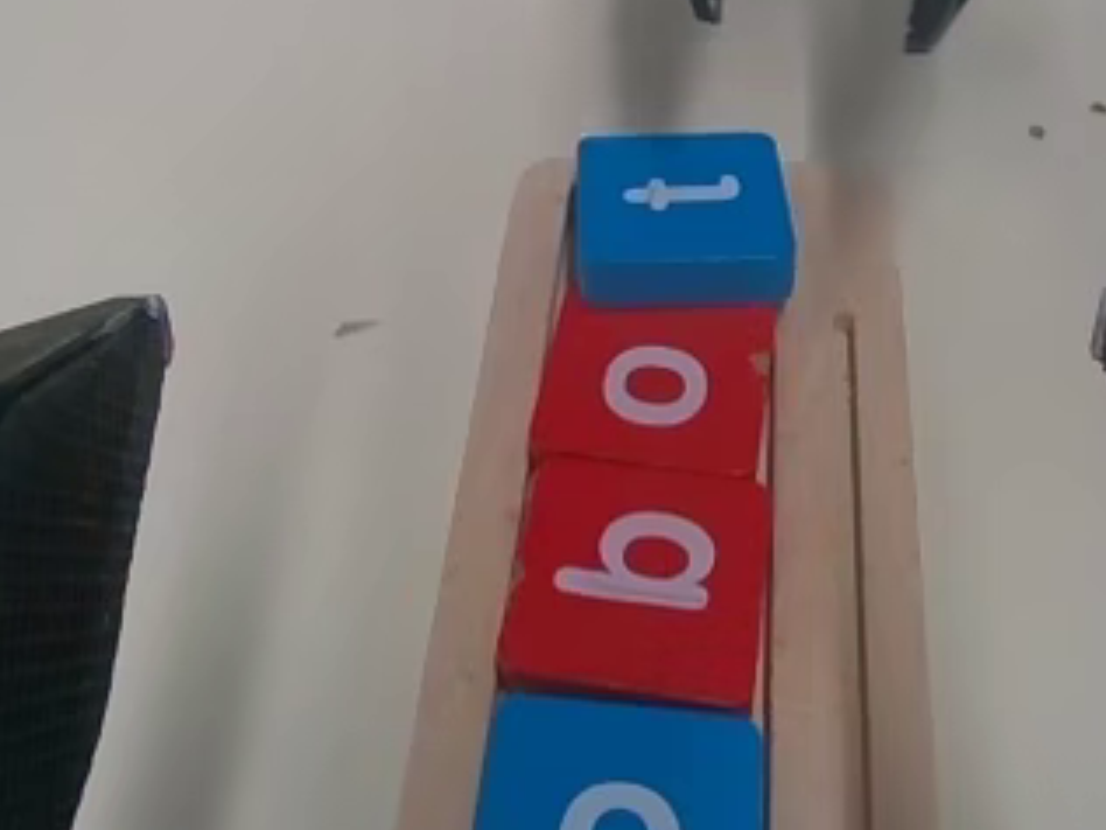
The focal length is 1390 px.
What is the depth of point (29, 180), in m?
0.243
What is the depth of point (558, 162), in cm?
23.2
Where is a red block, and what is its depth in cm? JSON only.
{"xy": [638, 597], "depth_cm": 16.7}
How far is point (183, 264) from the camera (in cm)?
22.7
